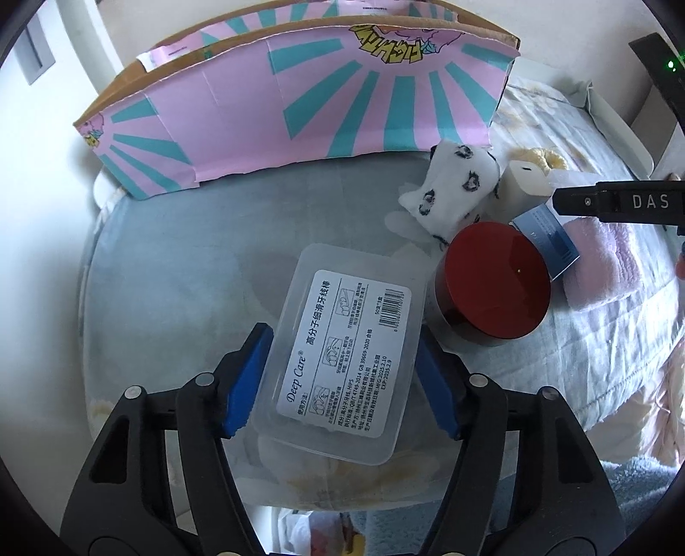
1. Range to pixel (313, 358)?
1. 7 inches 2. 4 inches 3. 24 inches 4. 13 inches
2. 4 inches
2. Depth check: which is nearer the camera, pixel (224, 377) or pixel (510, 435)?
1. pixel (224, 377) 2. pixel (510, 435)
1. pixel (224, 377)
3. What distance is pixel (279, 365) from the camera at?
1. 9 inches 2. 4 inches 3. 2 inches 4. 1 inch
2. 4 inches
